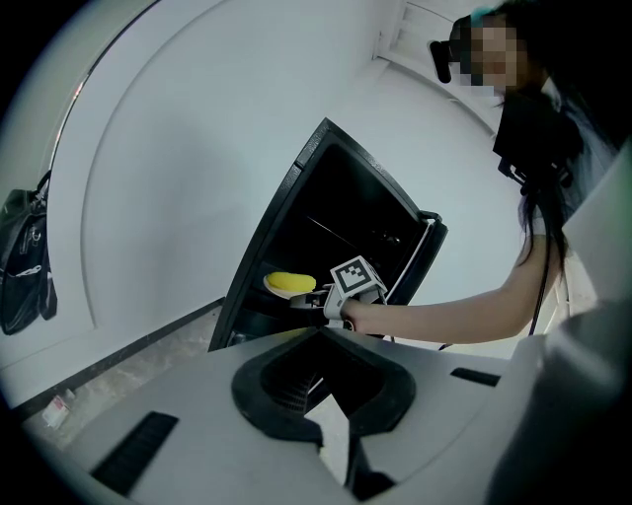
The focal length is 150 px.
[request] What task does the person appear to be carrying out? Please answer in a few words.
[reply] Moving a yellow item into or out of an open black appliance
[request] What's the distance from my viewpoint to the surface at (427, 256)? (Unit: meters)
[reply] about 0.340 metres
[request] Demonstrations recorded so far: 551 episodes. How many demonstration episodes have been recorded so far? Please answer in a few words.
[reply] 551 episodes
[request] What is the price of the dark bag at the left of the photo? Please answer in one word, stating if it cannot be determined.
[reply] Indeterminable
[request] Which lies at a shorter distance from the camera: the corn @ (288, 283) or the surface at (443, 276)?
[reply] the corn @ (288, 283)
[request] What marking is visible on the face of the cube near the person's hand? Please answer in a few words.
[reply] A black-and-white square-grid marker
